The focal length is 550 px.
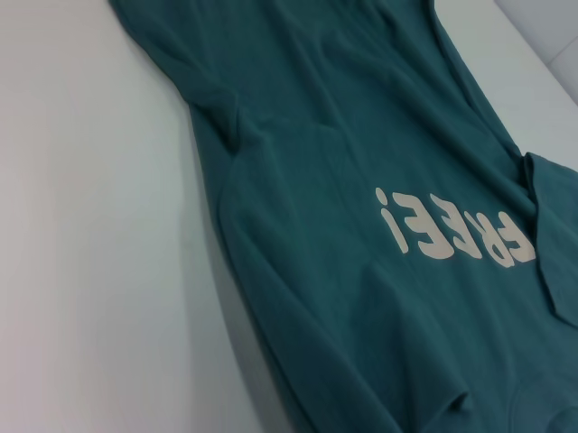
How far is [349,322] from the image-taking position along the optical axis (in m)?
0.271

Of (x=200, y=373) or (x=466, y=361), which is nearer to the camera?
(x=200, y=373)

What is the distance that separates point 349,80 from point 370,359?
264 mm

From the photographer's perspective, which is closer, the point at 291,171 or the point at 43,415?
the point at 43,415

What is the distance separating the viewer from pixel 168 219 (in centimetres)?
25.1

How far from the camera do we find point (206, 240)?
10.14 inches

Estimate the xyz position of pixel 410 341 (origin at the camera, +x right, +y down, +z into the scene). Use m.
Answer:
(0.061, 0.058, 0.264)

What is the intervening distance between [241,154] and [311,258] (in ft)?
0.225

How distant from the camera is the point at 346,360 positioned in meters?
0.242

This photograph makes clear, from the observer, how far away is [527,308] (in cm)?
39.0

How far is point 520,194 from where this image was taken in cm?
47.4

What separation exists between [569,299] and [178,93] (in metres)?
0.331

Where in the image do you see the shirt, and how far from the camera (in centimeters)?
(361, 135), 40.5 centimeters

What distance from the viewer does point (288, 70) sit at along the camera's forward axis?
40.3 cm

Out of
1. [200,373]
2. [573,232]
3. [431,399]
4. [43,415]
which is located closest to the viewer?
[43,415]

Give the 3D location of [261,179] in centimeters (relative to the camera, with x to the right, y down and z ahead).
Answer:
(-1.1, -2.2, 29.1)

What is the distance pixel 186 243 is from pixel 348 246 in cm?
10.1

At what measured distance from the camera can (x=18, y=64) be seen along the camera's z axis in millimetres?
258
